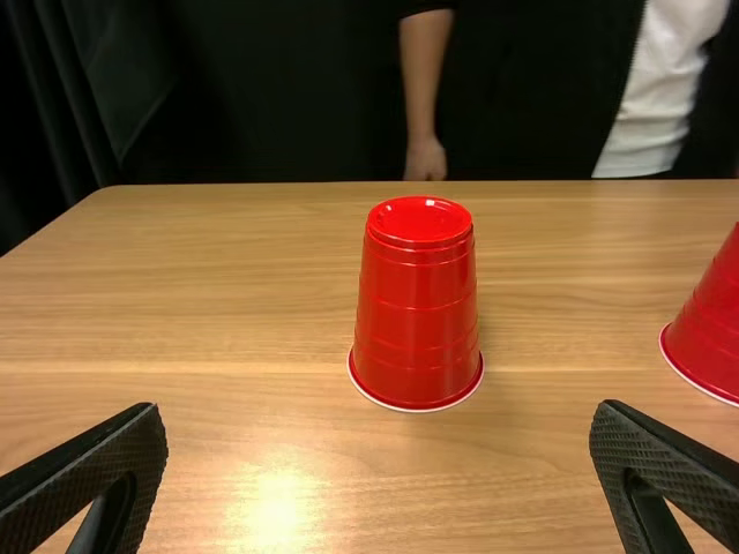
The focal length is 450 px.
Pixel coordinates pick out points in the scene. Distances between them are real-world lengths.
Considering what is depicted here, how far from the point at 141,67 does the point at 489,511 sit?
670 mm

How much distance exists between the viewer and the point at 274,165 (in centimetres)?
67.2

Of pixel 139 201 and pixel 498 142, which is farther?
pixel 498 142

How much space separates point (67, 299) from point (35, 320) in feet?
0.102

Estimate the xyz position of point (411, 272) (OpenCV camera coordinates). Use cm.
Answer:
(2.1, -0.1, 24.7)

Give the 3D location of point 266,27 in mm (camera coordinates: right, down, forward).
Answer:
(-139, -322, 581)

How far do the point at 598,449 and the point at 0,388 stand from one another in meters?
0.377

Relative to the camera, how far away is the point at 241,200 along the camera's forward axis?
1.869ft

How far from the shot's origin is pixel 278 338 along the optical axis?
34.7cm

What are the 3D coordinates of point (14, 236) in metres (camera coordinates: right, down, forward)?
(-0.490, -0.053, 0.610)

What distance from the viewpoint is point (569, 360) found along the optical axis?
0.319m

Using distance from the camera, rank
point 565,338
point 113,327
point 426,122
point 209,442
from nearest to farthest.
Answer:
point 209,442 < point 565,338 < point 113,327 < point 426,122

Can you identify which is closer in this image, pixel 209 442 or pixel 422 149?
pixel 209 442

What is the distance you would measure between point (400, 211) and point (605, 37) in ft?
1.533

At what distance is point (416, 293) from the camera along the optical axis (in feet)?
0.827

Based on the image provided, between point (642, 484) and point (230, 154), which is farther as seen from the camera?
point (230, 154)

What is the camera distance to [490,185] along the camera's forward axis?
593 mm

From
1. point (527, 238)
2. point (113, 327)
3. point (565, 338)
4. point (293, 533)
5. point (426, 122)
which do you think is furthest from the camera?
point (426, 122)

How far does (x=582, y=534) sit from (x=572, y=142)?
539 millimetres

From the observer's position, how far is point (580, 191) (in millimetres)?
571

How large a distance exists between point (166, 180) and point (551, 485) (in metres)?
0.663

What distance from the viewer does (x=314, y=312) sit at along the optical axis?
0.374 meters

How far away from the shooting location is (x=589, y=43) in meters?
0.558
